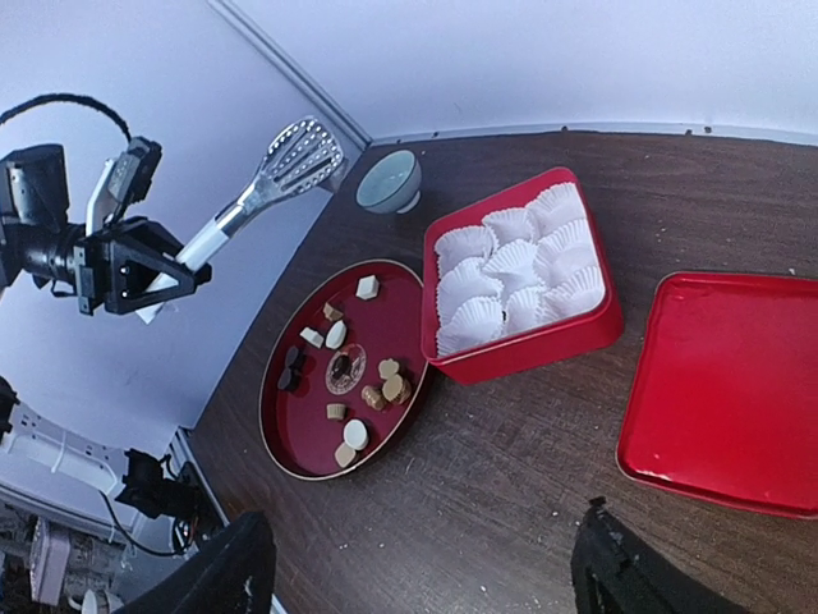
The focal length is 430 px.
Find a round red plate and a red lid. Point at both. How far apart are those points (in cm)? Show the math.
Round red plate: pixel (302, 440), depth ≈ 53.2 cm
Red lid: pixel (720, 429), depth ≈ 26.3 cm
Gap in the image plane ≈ 38.7 cm
Depth gap = 53.2 - 26.3 = 26.9 cm
Distance = √(gap in the image plane² + depth gap²) = √(38.7² + 26.9²) = 47.1 cm
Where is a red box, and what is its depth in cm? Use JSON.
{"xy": [594, 329], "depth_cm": 33.8}
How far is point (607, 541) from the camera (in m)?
0.074
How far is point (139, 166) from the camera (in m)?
0.285
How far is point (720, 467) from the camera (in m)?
0.250
